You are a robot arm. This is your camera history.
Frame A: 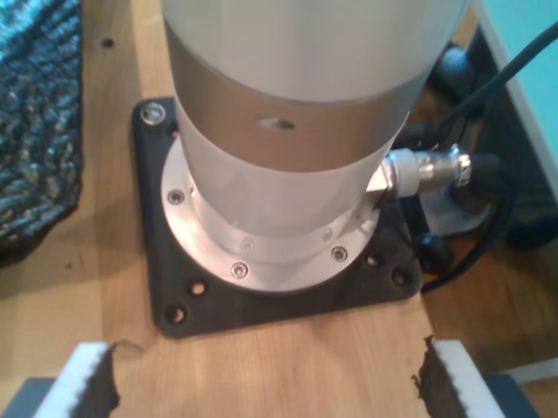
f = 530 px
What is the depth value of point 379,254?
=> approximately 11.5 inches
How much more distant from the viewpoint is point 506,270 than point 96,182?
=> approximately 39.7 inches
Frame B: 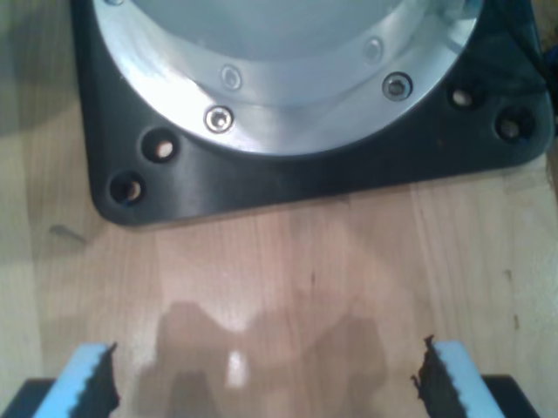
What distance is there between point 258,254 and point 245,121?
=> approximately 1.7 inches
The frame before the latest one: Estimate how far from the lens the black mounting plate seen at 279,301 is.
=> approximately 10.5 inches
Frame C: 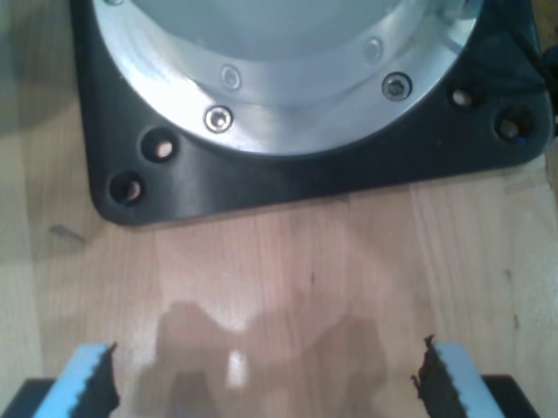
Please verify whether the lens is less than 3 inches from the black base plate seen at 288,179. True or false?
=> false
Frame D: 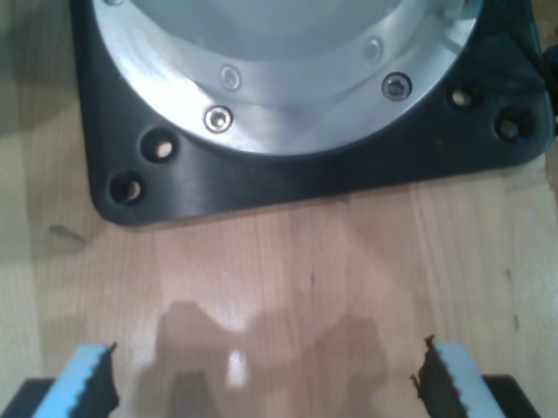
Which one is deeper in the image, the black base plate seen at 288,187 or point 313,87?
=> the black base plate seen at 288,187
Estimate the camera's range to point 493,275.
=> approximately 6.4 inches
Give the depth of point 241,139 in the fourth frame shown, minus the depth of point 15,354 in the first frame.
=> -4.1 inches
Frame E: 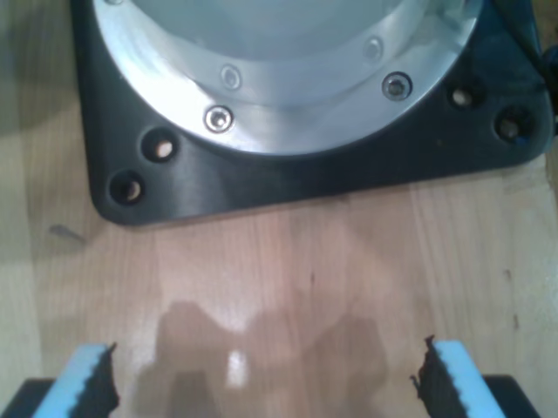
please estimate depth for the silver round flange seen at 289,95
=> approximately 4.9 inches
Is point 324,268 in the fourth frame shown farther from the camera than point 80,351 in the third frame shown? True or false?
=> true
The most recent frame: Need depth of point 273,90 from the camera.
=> approximately 4.7 inches
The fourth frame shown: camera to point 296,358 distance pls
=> approximately 6.6 inches
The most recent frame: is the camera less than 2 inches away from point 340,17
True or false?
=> false
